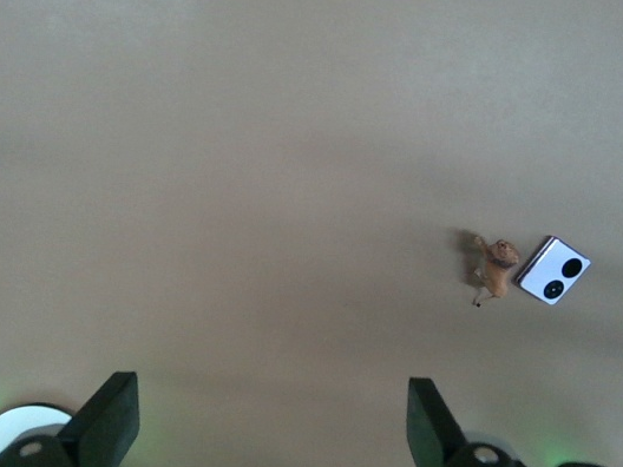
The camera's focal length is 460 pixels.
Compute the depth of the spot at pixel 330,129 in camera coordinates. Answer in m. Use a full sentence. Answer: The spot at pixel 330,129 sits 0.561 metres from the camera.
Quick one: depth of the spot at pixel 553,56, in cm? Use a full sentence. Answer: From where the picture was taken, the spot at pixel 553,56 is about 56.3 centimetres away.
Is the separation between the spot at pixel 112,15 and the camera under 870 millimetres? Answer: Yes.
